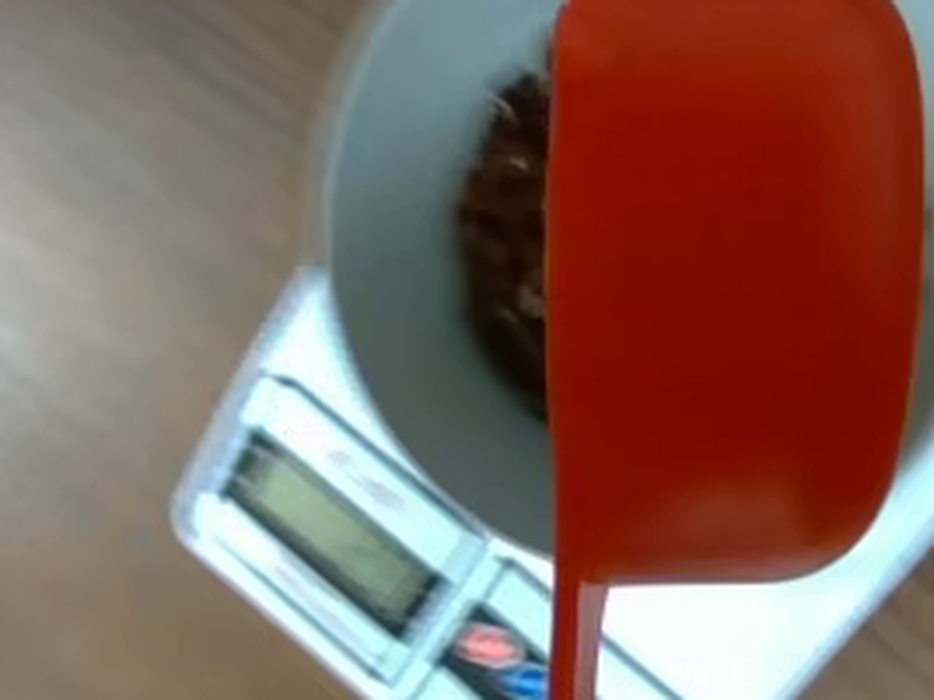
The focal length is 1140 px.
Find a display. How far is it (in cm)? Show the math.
Position in the image: (281, 491)
Edge pixels: (243, 458), (418, 608)
Size in pixels = sqrt((418 - 243)^2 + (608 - 458)^2) = 230 px
True size: about 6.1 cm
Depth = focal length * true size / size in pixels = 1140 * 6.1 / 230 = 30.2 cm
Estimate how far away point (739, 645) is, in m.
0.27
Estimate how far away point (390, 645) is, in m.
0.30
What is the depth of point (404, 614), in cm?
29.6
